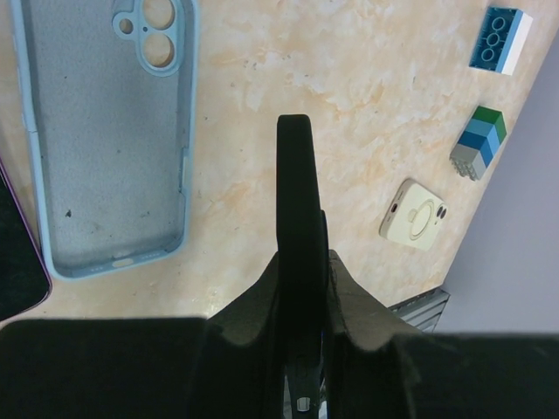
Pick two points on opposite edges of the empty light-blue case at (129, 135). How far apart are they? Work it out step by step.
Physical size ≈ 7.9 cm
Edge pixels: (29, 140), (193, 133)
Size in pixels = √((193 − 29)² + (140 − 133)²) = 164 px
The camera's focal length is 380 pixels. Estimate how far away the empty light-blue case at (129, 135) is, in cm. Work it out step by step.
Depth = focal length × physical size ÷ size in pixels = 380 × 7.9 ÷ 164 = 18.3 cm
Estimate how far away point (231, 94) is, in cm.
23.0
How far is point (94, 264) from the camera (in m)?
0.210
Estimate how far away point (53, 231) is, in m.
0.189
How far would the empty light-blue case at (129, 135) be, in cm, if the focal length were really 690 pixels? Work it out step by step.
Depth = focal length × physical size ÷ size in pixels = 690 × 7.9 ÷ 164 = 33.2 cm
